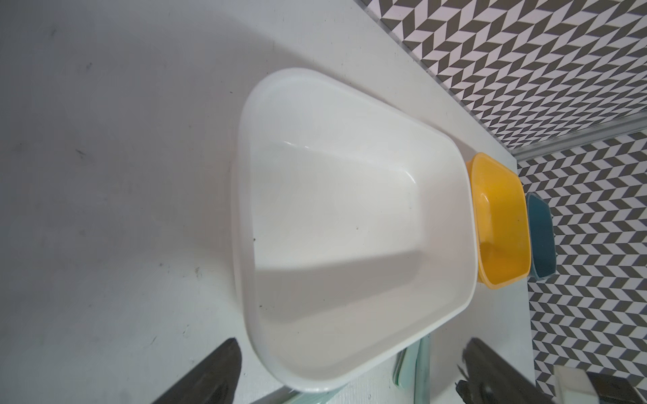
the spot at (227, 330) depth (from camera) - 150 mm.
the spot at (114, 200) depth (from camera) - 123 mm.
the spot at (287, 150) camera range - 195 mm.
